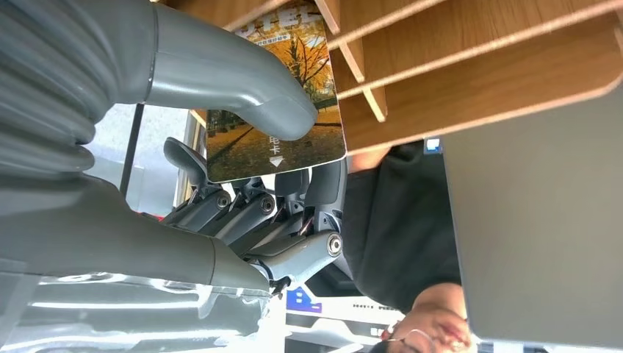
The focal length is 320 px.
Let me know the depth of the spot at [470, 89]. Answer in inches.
5.7 inches
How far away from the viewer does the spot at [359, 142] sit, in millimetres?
166 millimetres
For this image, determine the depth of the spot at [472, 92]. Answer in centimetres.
14.3 centimetres
